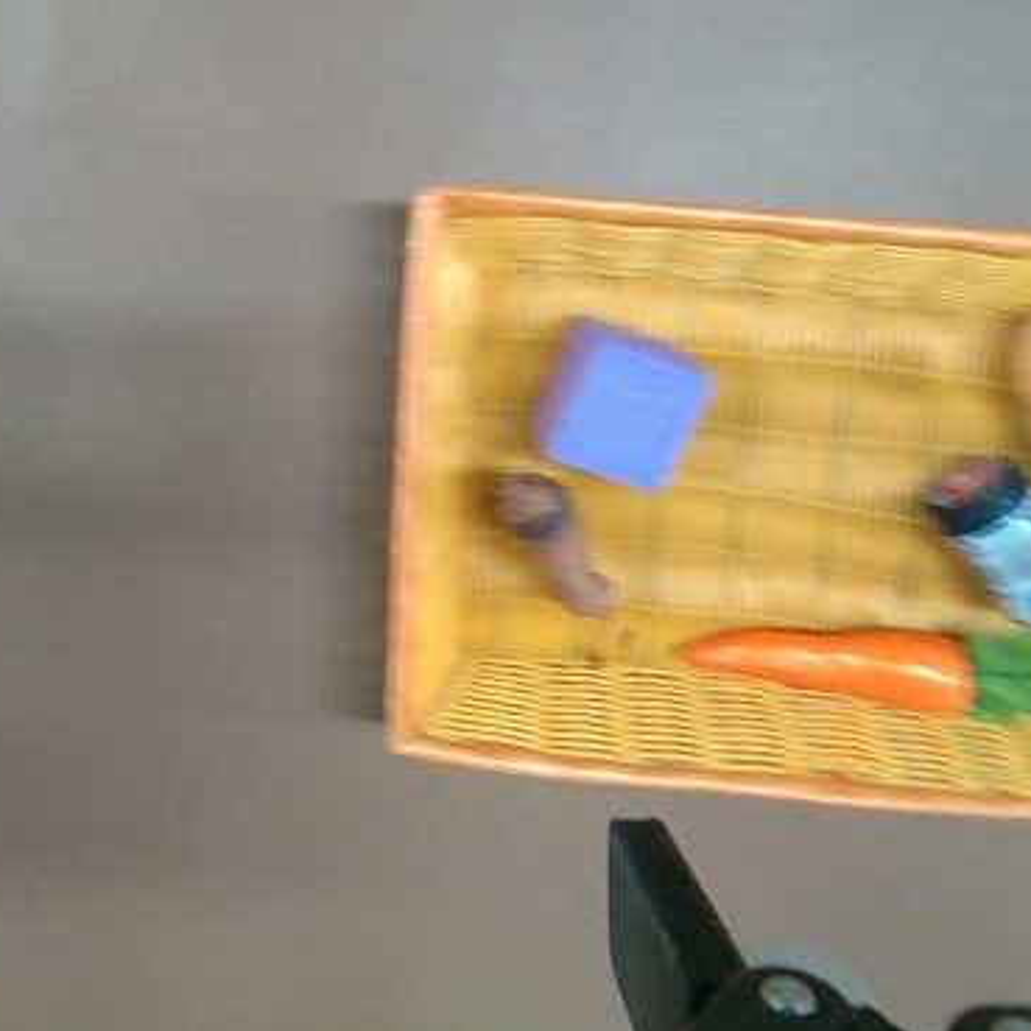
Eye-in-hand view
**What's the distance to the orange-rimmed yellow wicker tray from the camera position? Answer in centimetres. Digits only.**
54.9

**Work out how far the carrot @ (923, 671) is from the orange-rimmed yellow wicker tray @ (847, 336). Answer in centimetres. Digits only.**
17.8

**Teleop here, how wide is the purple cube so I can set the jaws? Answer in centimetres. Digits only.**
7.1

**What distance is the carrot @ (923, 671) from the camera at? Answer in centimetres. Digits only.**
55.7

**I'd like the distance from the camera to the purple cube. Answer in centimetres. Digits only.**
50.7

